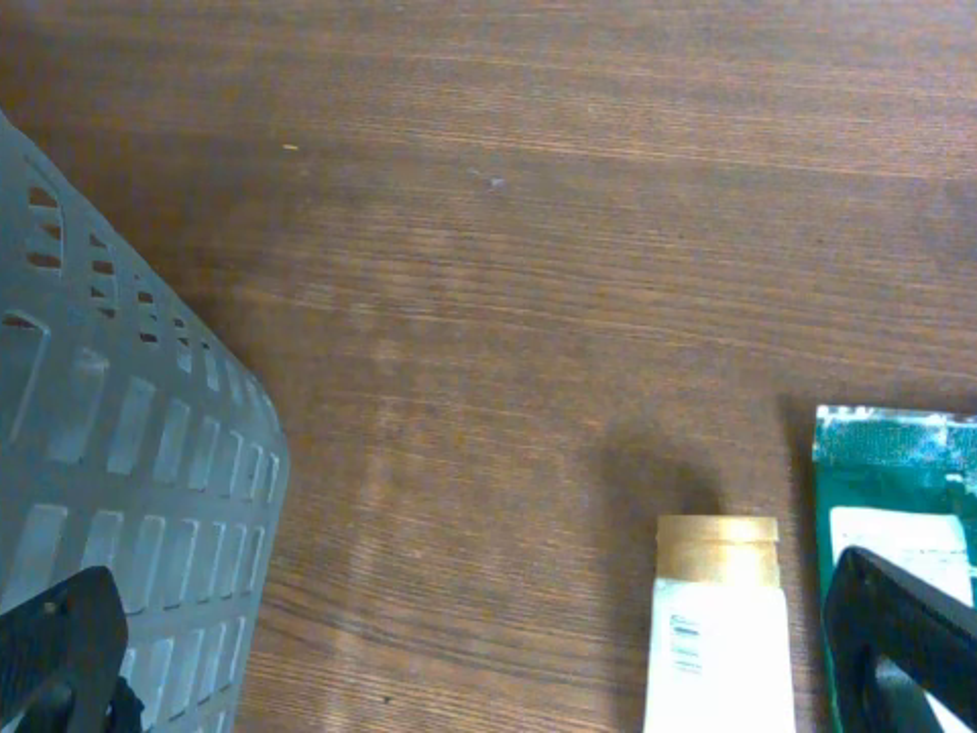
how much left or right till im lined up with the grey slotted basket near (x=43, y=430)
I'd say 3.6 in left.
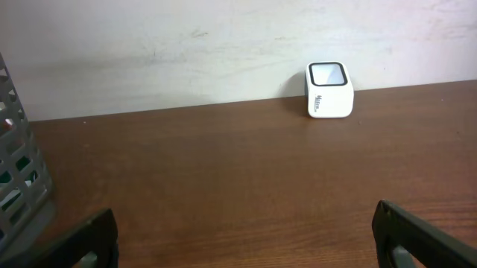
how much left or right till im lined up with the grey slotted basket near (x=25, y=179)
I'd say 9.9 in left.
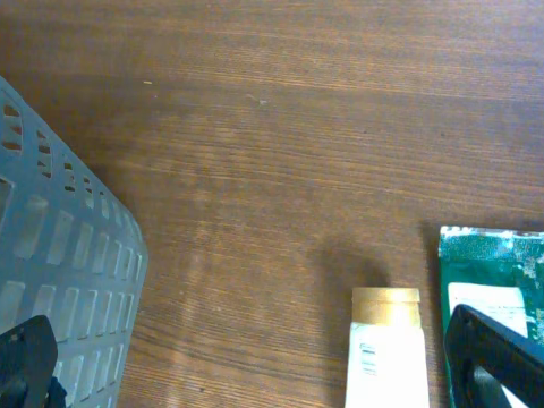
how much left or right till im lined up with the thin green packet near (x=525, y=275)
I'd say 8.6 in right.
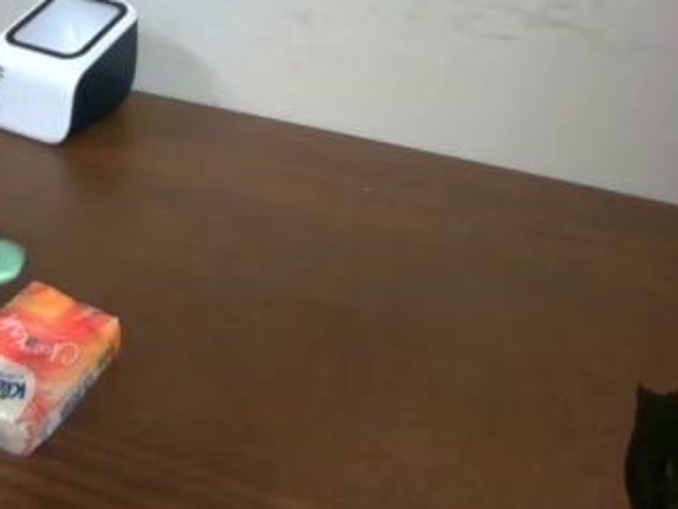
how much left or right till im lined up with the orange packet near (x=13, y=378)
I'd say 4.3 in left.
